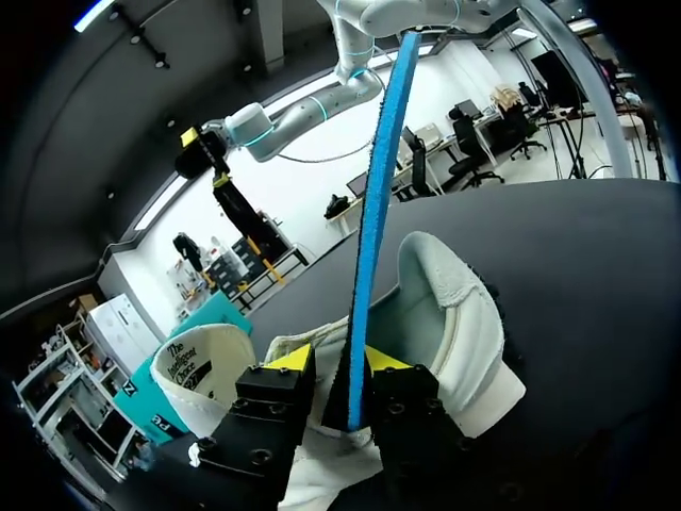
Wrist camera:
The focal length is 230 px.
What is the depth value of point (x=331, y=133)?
approx. 2.93m
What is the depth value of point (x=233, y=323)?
approx. 0.57m
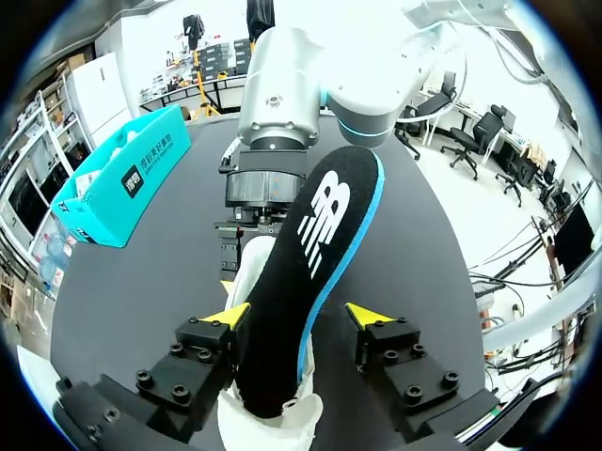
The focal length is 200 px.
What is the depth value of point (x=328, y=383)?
approx. 0.19m
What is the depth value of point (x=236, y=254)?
approx. 0.22m
